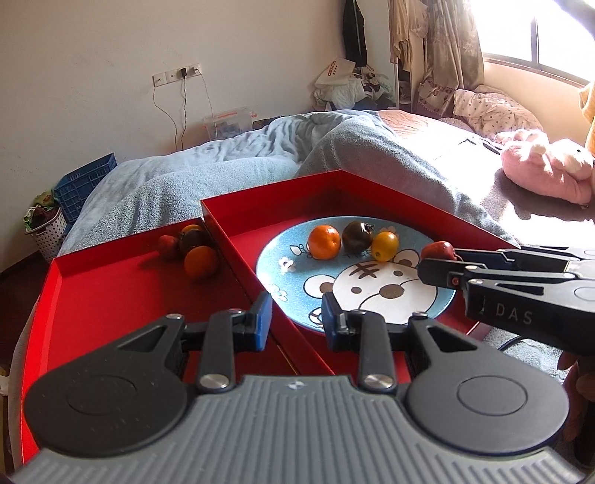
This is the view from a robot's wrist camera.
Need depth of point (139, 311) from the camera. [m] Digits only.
0.262
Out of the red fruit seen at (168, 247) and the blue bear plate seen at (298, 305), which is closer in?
blue bear plate
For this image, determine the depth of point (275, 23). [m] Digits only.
1.697
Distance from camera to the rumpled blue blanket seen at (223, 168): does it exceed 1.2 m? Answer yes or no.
no
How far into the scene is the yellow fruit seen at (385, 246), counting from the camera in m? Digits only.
0.308
